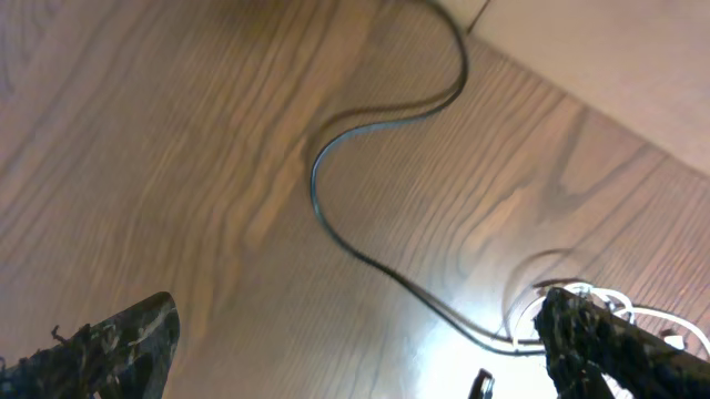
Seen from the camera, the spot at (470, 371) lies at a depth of 0.332 m.
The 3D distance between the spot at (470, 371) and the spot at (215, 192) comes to 0.293 m.
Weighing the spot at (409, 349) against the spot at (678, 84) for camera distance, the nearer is the spot at (678, 84).
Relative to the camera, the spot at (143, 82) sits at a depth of 0.345 m.
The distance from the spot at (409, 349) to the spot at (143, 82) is 0.360 m.
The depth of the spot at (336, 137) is 0.331 m.
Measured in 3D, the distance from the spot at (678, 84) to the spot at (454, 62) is 0.157 m.
